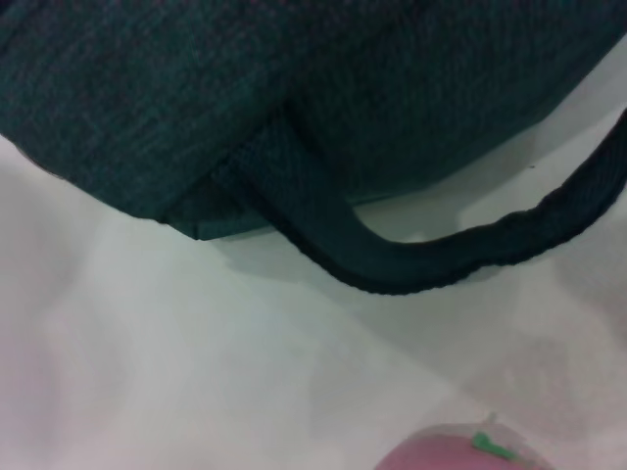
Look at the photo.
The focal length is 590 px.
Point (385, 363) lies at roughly 23 cm from the camera.
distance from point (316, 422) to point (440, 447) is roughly 5 cm
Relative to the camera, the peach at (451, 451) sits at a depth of 21 cm.
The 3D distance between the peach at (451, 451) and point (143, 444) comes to 13 cm.
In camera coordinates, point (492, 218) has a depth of 23 cm.
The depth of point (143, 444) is 25 cm.
